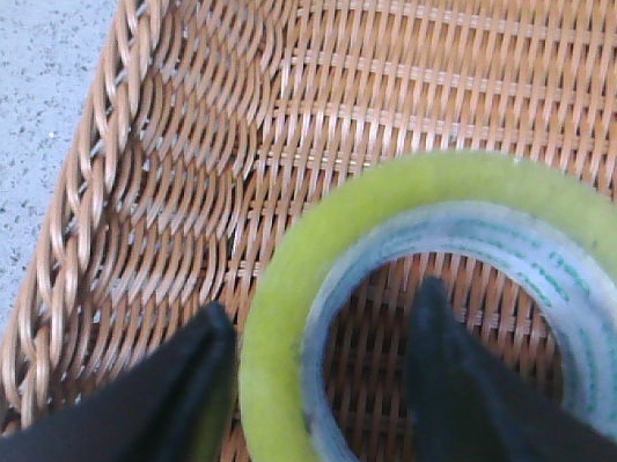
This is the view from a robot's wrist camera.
1. Say the depth of the spot at pixel 435,74. [inches]
8.5 inches.
2. Say the depth of the spot at pixel 176,107. [inches]
7.1 inches.
3. Say the depth of the spot at pixel 315,183. [inches]
8.3 inches.
